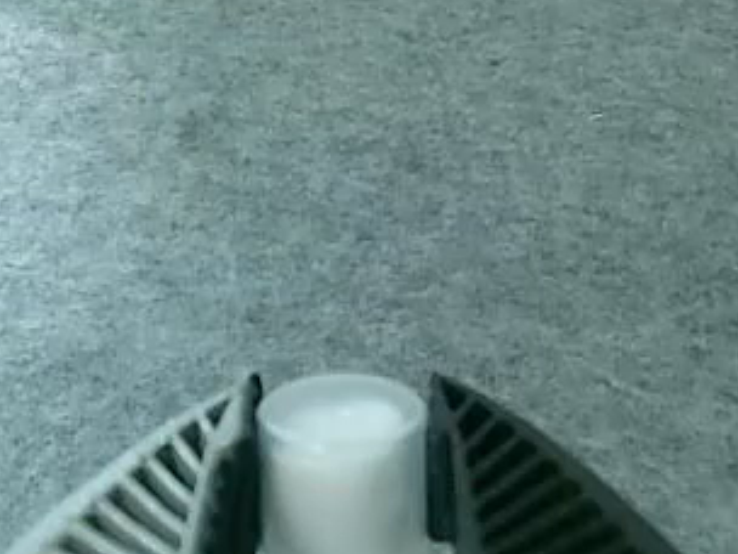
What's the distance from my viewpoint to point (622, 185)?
It's 39.1 cm away.
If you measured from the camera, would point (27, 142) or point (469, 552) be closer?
Point (469, 552) is the nearer one.
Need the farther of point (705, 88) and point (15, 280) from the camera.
That's point (705, 88).
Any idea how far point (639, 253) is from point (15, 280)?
I'd say 20.7 cm.
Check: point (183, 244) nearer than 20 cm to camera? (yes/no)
No.
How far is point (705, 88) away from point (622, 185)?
Looks like 6.7 cm.
